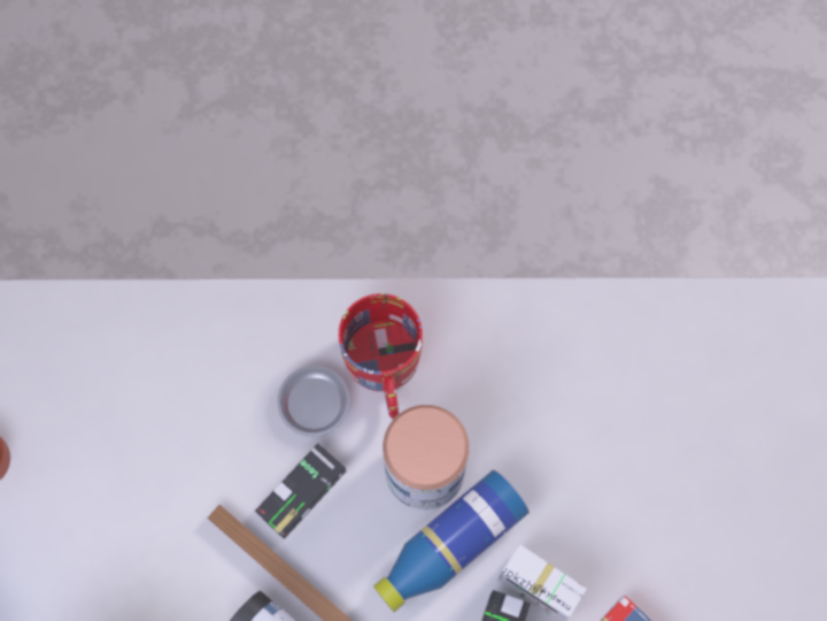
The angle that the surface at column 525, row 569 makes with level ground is 0°.
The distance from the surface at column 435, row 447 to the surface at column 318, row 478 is 13.9 centimeters.
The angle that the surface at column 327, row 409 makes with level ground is 0°.
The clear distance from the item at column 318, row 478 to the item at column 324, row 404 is 0.8 centimeters.
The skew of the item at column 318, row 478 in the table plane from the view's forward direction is 42°.
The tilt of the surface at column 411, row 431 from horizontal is 0°.
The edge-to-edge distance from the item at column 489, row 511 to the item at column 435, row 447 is 0.5 centimeters.
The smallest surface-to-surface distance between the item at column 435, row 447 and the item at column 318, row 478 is 3.6 centimeters.
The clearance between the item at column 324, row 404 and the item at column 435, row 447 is 5.2 centimeters.
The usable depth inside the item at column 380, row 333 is 6.9 centimeters.
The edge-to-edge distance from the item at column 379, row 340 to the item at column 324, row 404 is 0.9 centimeters.
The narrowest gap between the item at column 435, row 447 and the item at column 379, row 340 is 1.2 centimeters.
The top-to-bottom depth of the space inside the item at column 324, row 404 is 0.9 centimeters.
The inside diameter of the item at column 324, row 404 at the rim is 6.2 centimeters.
